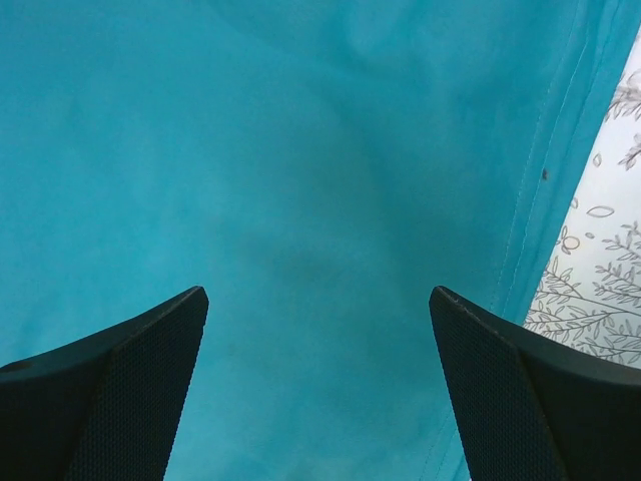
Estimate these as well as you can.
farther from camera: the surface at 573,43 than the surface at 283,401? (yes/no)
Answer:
No
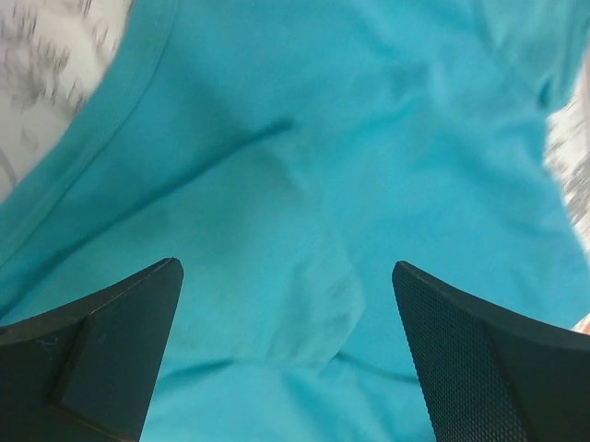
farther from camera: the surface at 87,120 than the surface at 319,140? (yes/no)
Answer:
No
